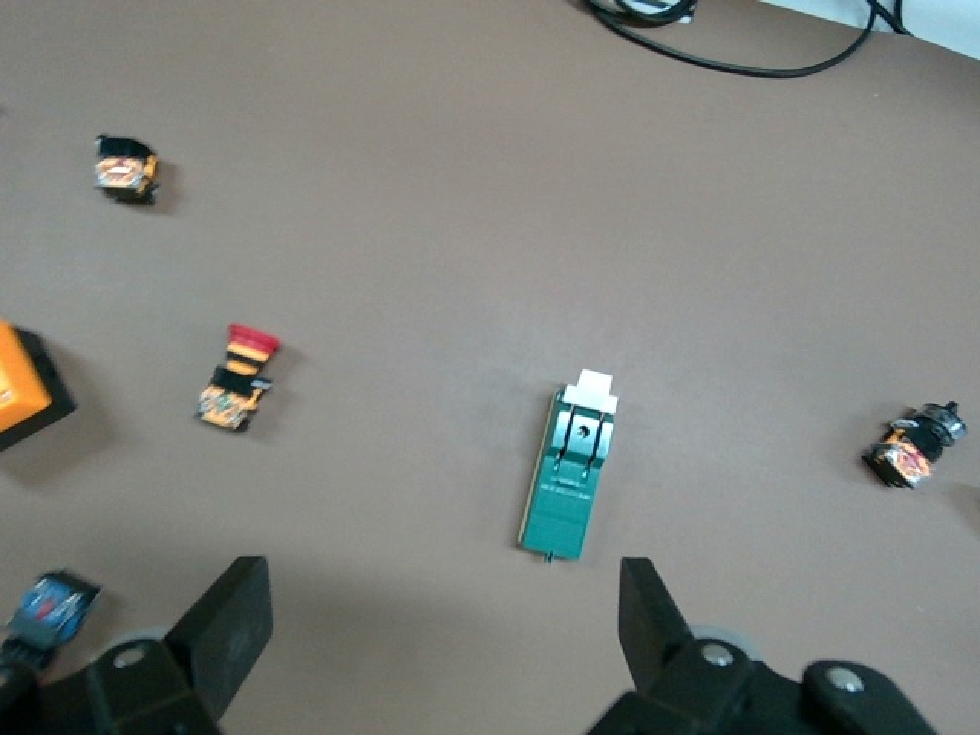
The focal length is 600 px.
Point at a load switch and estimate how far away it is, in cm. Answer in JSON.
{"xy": [571, 470], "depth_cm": 43.2}
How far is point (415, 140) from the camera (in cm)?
49.9
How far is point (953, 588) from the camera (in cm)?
46.2
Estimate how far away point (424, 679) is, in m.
0.43
